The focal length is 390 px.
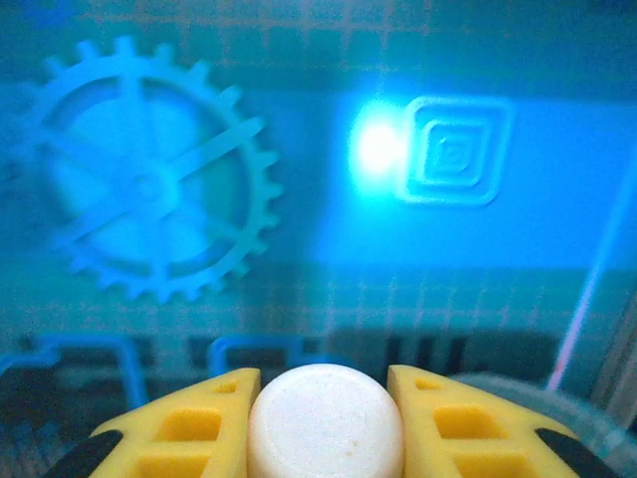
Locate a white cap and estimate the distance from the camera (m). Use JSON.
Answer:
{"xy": [325, 428], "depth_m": 0.075}

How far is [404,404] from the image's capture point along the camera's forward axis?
8.1 centimetres

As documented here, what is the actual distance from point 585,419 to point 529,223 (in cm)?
22.1

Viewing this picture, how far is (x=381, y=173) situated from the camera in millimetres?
420

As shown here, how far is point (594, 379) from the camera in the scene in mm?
544

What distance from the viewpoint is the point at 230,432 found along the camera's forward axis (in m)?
0.068

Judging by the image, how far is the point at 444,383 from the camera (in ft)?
0.264

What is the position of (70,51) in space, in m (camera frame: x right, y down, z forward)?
(-0.237, -0.182, 0.365)

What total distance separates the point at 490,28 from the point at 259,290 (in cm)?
36.8

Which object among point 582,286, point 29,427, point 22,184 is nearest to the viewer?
point 22,184

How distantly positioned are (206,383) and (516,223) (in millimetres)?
443

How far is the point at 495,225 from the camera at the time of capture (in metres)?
0.446

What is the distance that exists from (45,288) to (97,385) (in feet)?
0.514

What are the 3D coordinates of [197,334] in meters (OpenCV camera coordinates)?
(-0.158, 0.117, 0.501)

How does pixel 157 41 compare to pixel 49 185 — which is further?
pixel 49 185

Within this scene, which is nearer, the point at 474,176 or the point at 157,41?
the point at 157,41

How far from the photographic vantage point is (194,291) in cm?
47.5

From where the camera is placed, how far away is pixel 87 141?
40.0 centimetres
